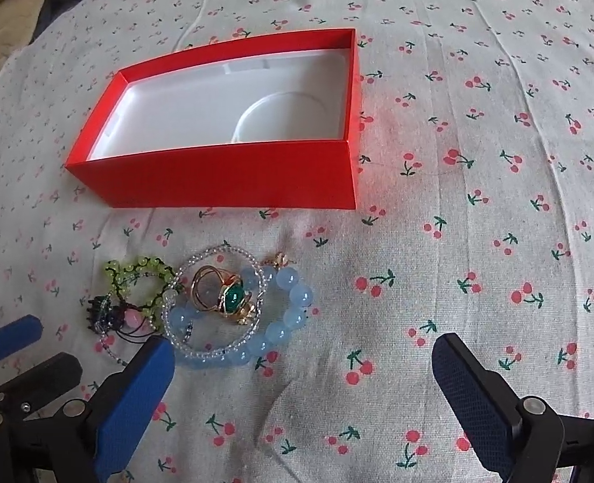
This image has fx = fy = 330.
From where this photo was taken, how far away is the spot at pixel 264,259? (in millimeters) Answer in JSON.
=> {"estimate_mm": 177}
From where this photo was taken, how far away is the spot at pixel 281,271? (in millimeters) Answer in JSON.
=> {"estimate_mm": 171}
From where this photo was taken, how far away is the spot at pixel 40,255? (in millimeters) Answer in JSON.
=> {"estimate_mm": 214}
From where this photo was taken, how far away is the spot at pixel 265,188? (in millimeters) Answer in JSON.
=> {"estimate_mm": 170}
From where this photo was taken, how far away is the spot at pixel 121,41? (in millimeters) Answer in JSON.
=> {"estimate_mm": 324}
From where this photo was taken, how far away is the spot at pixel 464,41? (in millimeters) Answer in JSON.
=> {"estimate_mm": 205}
